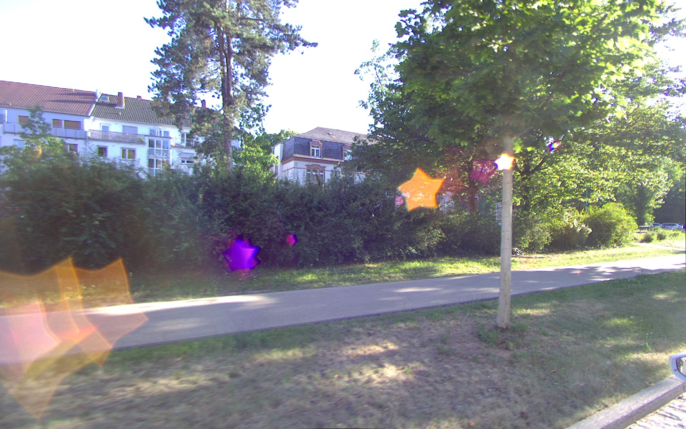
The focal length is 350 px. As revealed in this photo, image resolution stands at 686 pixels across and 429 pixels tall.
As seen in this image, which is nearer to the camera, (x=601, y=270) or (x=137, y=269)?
(x=137, y=269)

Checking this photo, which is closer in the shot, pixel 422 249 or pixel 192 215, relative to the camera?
pixel 192 215

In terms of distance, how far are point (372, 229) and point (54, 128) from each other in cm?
4771

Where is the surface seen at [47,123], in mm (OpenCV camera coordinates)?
(-34267, -10324, 40459)

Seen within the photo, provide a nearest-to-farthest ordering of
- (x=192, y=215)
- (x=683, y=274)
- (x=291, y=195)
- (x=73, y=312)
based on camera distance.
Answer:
(x=73, y=312), (x=192, y=215), (x=291, y=195), (x=683, y=274)

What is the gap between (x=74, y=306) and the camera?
6153 millimetres

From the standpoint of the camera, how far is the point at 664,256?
1445 centimetres

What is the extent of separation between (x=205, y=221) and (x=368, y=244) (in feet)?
13.5

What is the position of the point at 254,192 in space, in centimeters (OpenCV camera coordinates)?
(-217, -56, 837)

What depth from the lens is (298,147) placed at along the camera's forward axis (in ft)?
171

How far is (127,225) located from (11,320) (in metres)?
2.33

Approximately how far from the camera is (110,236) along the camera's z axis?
686cm

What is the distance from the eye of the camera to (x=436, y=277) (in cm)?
910

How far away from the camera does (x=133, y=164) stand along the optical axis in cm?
4289

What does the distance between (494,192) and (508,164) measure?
1100 cm

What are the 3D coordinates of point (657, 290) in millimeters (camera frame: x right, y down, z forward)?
(6952, 1577, 7842)

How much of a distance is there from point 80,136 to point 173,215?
44.1 m

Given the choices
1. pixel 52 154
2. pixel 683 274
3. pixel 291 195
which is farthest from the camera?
pixel 52 154

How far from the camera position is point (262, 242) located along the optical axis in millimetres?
7662

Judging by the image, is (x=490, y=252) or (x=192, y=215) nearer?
(x=192, y=215)

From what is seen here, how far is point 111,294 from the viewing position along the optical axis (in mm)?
6598

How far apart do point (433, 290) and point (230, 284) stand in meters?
4.43

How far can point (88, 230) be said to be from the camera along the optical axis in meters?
6.16
